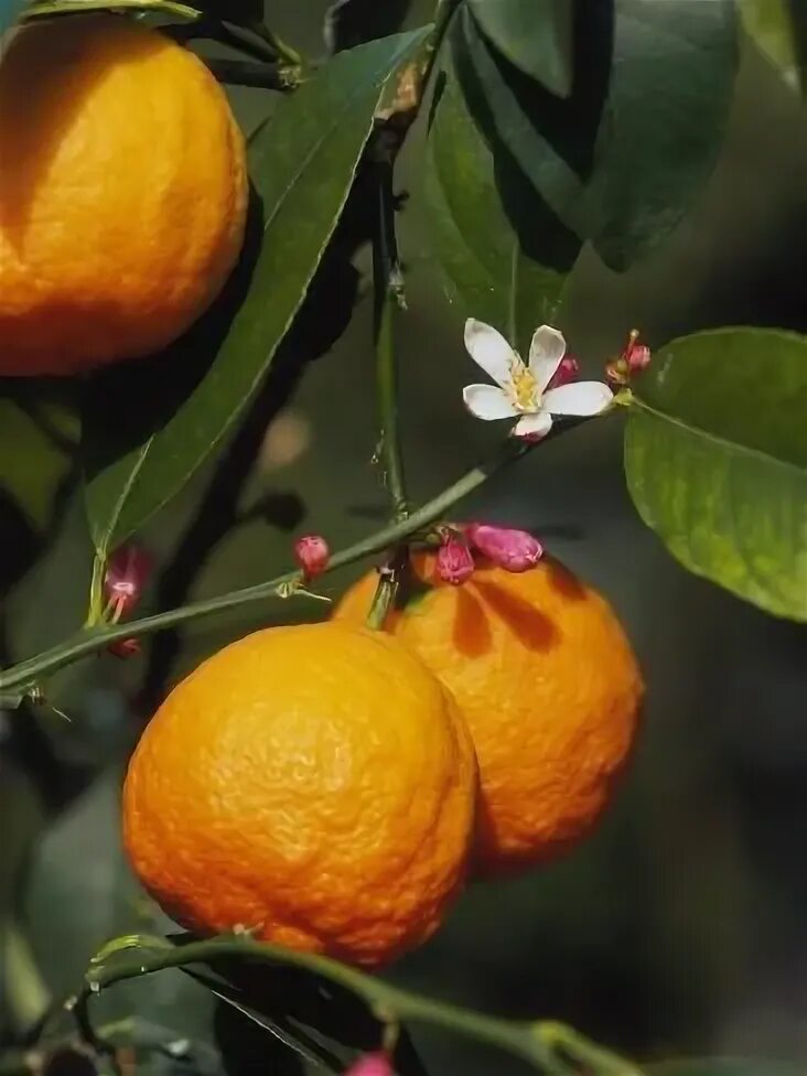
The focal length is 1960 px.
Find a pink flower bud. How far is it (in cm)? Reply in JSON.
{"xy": [506, 546], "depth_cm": 32.4}
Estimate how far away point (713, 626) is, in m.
0.433
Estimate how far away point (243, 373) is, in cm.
32.7
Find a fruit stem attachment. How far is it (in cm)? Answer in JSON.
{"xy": [388, 588], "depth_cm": 32.9}
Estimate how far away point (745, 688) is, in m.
0.432
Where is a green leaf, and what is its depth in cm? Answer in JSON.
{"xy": [253, 303], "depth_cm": 33.2}
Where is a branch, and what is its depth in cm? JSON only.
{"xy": [386, 331], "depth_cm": 34.4}
